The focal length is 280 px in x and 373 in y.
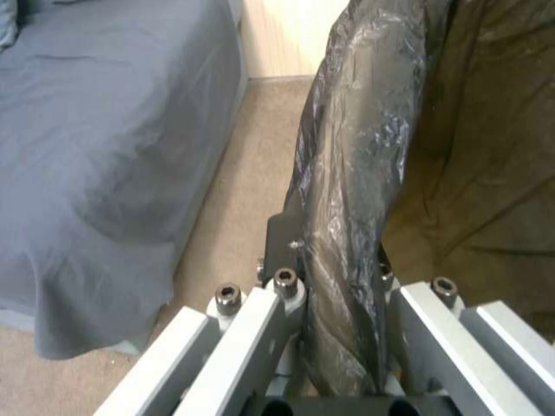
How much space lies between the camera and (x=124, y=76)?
0.520 meters

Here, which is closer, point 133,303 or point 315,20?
point 133,303

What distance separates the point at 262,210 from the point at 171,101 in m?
0.278

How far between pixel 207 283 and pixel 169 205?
0.532 ft

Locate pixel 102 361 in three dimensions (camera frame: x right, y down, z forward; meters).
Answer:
(-0.343, 0.215, 0.557)

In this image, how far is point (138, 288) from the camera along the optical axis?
1.362 feet

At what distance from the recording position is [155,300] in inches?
17.33

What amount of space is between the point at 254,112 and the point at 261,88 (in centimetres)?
10.8

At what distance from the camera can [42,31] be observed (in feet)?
2.410

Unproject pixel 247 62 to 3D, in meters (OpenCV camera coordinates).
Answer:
(-0.108, -0.391, 0.981)

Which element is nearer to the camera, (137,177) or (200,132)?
(137,177)

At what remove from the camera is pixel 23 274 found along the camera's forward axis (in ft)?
1.106

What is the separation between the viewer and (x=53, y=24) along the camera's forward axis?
757mm

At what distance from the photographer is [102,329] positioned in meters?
0.408

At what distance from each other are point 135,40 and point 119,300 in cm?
42.3

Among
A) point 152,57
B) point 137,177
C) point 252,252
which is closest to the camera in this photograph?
point 137,177

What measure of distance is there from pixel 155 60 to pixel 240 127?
1.215 feet

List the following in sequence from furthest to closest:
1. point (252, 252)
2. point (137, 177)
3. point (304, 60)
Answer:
point (304, 60)
point (252, 252)
point (137, 177)

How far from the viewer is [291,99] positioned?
92.2 centimetres

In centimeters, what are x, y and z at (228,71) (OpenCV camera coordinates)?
(-12.8, -27.4, 73.0)

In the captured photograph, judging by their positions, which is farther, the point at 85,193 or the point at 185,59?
the point at 185,59

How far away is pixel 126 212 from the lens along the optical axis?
0.419 m

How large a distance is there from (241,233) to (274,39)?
1.723 ft
